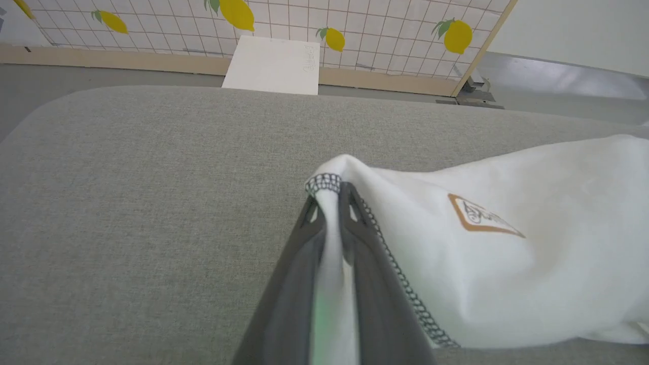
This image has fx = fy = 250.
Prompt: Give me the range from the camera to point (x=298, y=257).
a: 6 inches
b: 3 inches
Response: b

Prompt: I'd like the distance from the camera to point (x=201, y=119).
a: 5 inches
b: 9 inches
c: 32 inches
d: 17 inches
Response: b

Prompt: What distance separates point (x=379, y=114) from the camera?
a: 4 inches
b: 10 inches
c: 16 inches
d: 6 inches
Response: b

